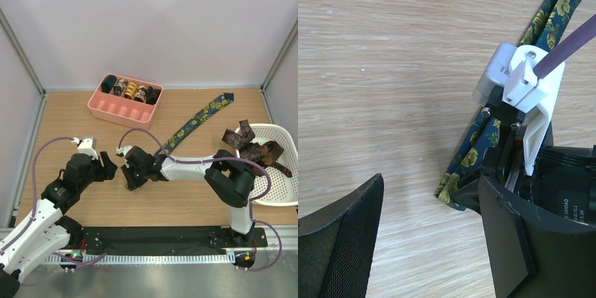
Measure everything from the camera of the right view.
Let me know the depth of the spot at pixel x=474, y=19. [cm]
Looks like 33.5 centimetres.

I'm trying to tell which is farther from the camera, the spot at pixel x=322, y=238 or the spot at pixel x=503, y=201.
The spot at pixel x=503, y=201 is the farther one.

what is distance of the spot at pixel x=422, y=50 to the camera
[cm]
Estimated at 29.9 centimetres.

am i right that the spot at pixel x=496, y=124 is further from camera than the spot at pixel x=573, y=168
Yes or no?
yes

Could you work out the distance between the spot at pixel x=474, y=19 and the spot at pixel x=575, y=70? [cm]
That's roughly 18.6 centimetres.

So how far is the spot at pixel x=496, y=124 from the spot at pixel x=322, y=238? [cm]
It's about 26.3 centimetres.

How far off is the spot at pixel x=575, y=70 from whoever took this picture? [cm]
Looks like 39.9 centimetres.

